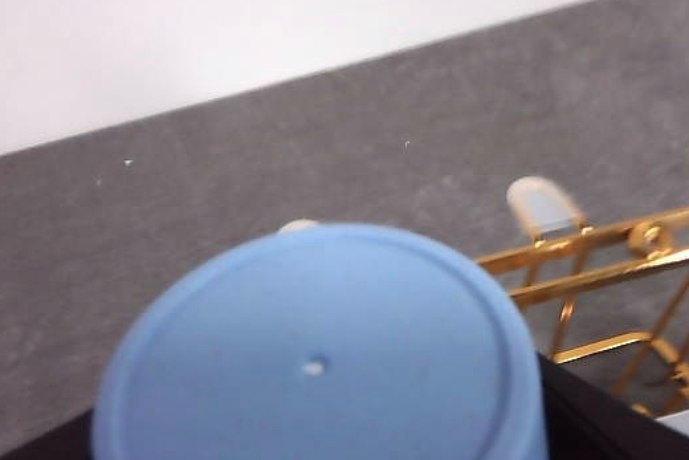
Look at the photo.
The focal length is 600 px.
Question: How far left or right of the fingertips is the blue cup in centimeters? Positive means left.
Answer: 0.4

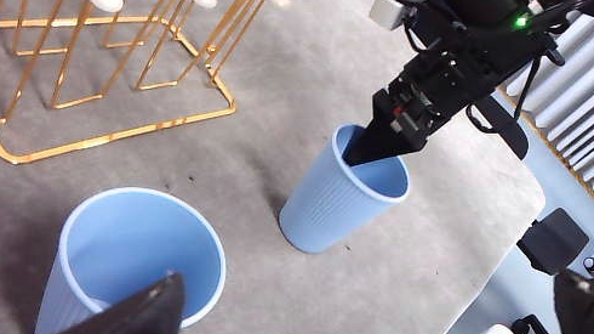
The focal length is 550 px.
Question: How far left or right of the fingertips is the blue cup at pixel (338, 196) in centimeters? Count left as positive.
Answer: 2.6

